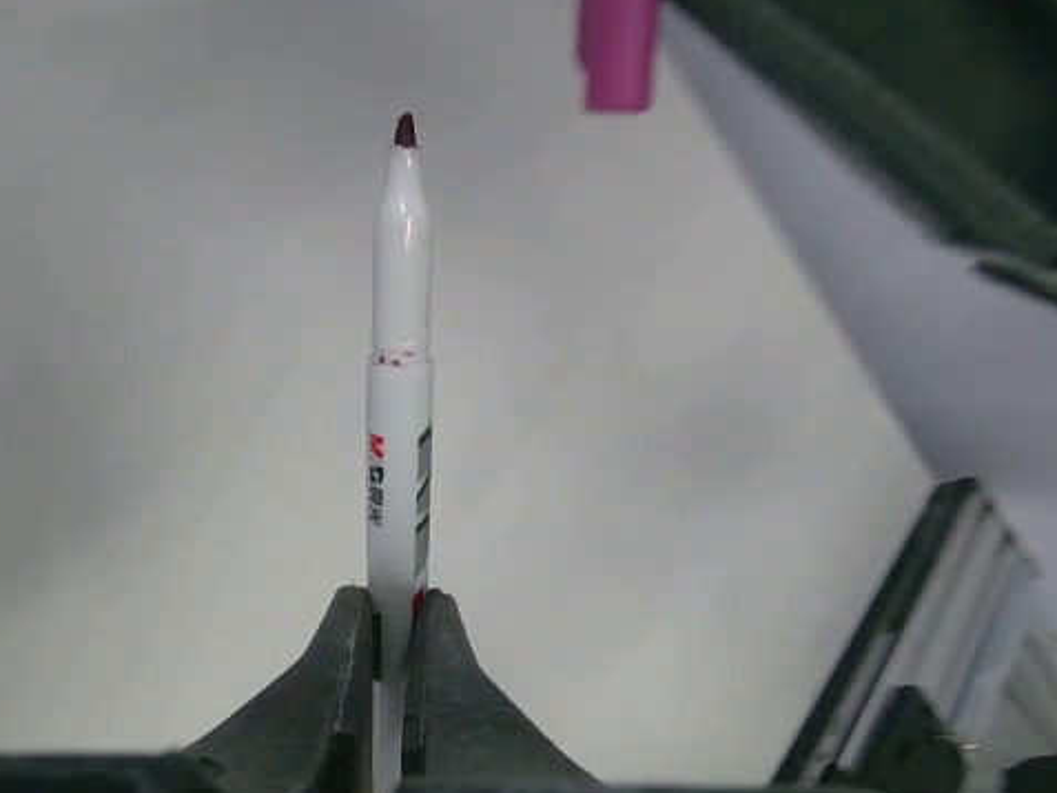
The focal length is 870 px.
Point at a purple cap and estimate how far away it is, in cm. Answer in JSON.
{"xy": [617, 23], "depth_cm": 13.2}
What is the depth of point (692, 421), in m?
0.472
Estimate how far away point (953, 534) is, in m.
0.578
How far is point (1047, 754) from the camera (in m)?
0.601
